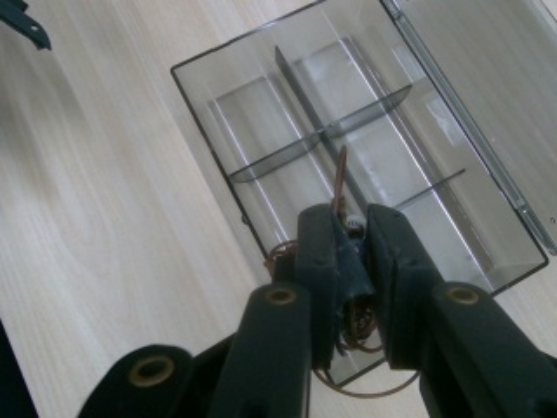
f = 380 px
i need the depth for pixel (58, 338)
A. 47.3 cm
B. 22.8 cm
B
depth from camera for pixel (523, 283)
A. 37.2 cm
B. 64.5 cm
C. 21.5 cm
C
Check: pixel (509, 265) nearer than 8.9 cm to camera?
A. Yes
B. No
B
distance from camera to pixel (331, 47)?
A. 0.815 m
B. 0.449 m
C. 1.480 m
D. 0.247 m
D
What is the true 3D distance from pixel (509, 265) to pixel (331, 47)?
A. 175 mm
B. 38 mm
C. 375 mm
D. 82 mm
A
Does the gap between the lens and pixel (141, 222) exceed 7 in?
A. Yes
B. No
A
